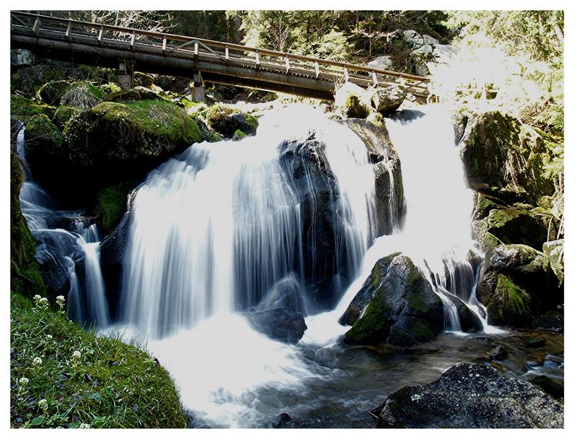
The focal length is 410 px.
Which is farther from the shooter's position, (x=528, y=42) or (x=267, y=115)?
(x=267, y=115)

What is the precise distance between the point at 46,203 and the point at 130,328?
314 centimetres

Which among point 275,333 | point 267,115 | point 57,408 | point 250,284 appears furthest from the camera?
point 267,115

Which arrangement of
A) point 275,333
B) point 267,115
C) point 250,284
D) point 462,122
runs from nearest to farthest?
1. point 275,333
2. point 250,284
3. point 462,122
4. point 267,115

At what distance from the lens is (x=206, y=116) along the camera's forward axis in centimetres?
1012

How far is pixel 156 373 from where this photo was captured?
3.07m

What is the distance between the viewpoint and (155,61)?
11.0 m

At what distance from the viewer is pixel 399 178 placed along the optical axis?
7.34m

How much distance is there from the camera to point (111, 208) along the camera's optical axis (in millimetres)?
6715

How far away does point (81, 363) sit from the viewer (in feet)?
9.43

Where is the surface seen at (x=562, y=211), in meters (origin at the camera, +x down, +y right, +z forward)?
(-0.14, 4.24, 6.33)

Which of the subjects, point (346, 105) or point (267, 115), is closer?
point (346, 105)

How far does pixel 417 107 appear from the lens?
29.8 feet

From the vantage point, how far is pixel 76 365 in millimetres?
2785

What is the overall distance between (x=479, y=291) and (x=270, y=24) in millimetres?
9251

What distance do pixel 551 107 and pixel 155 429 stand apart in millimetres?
5965

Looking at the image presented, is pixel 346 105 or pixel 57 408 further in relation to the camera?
pixel 346 105

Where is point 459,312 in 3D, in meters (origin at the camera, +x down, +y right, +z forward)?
(1.21, 2.26, 5.42)

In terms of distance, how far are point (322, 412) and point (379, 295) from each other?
2016 mm

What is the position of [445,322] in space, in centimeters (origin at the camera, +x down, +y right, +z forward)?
(133, 203, 530)

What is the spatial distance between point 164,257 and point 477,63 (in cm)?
583

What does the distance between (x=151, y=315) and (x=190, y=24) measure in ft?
58.6

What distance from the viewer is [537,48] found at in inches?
222
